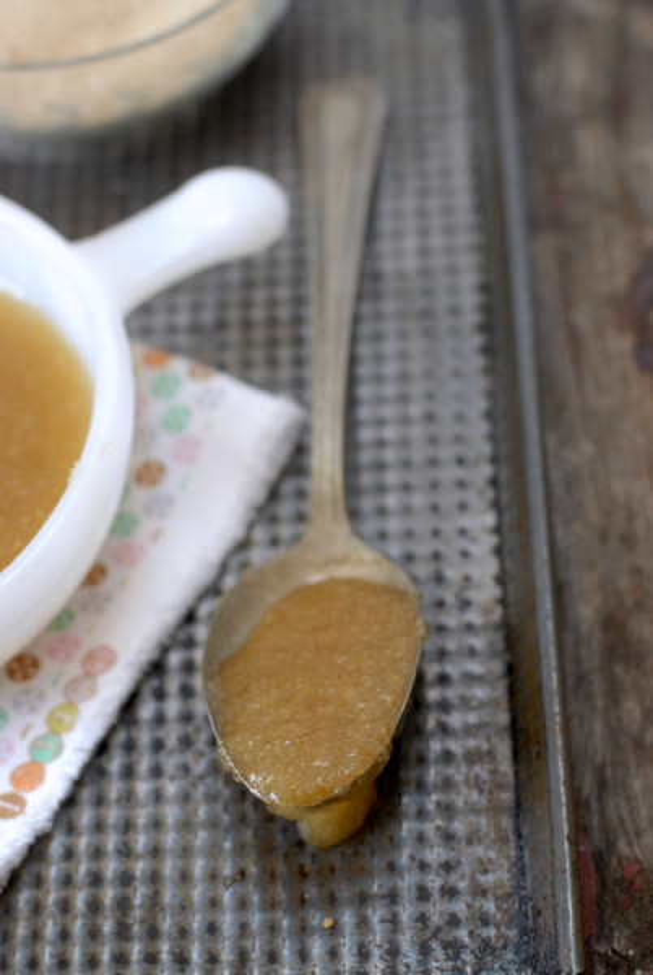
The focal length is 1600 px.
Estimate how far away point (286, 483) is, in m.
0.332
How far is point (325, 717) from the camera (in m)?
0.289
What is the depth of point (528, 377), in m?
0.328
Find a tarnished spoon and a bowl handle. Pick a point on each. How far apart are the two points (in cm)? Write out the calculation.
Tarnished spoon: at (333, 307), depth ≈ 34.4 cm
Bowl handle: at (185, 233), depth ≈ 31.5 cm
Offset across the image ≈ 3.1 cm
Depth offset = 34.4 − 31.5 = 2.9 cm
Distance = √(offset across the image² + depth offset²) = √(3.1² + 2.9²) = 4.2 cm
